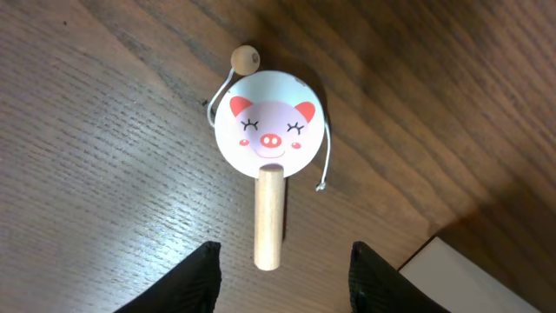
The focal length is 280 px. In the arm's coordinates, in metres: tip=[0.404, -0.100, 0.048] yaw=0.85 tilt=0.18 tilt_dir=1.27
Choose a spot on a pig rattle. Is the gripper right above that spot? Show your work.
Pig rattle: at (271, 126)
Going straight down, the gripper lands at: (263, 191)
Offset right in the picture ≈ 0.004 m
Offset up in the picture ≈ 0.032 m
Picture right, in the arm's axes = (cos(yaw), sin(yaw)) = (cos(0.85), sin(0.85)) = (0.660, 0.751)
Picture up, in the arm's axes = (-sin(yaw), cos(yaw)) = (-0.751, 0.660)
Move = offset right × picture right + offset up × picture up = 0.004 × (0.660, 0.751) + 0.032 × (-0.751, 0.660) = (-0.021, 0.024) m
Target = tip + move = (0.404, -0.100) + (-0.021, 0.024) = (0.383, -0.076) m
Distance to move = √((-0.021)² + 0.024²) = 0.032 m
Lined up (within 0.02 m)? 0.032 ≥ 0.02, so no
